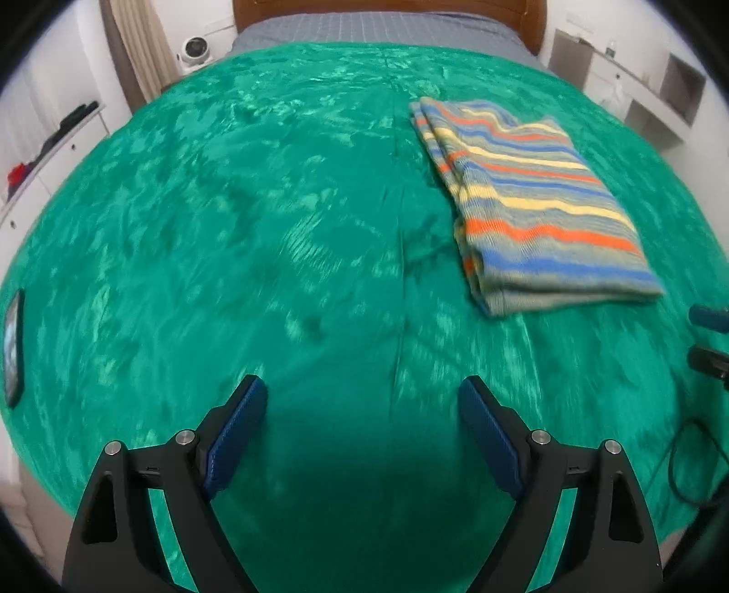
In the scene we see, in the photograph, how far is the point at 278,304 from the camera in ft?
0.47

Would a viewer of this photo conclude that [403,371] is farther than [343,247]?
No

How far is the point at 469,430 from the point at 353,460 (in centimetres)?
5.4

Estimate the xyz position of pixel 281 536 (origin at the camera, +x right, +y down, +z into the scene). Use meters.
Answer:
(-0.035, 0.103, 0.088)

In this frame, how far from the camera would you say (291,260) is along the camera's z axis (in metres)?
0.16

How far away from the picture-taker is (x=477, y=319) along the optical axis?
0.14 metres

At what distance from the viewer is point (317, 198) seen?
0.18 meters

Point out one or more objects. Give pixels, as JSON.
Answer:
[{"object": "thin dark cable", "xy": [671, 469]}]

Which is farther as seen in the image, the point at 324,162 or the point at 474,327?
the point at 324,162

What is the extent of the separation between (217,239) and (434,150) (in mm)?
184

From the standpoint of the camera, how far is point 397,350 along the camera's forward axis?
0.13 meters

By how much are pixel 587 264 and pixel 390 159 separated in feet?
0.56

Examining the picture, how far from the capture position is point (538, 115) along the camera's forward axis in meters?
0.31

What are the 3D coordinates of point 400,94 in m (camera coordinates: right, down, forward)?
(0.051, -0.280, 0.302)

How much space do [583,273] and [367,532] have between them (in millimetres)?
185

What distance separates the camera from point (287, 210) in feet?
0.59

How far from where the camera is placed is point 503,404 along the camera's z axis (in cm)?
11.6

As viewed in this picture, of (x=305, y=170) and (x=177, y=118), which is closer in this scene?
(x=305, y=170)
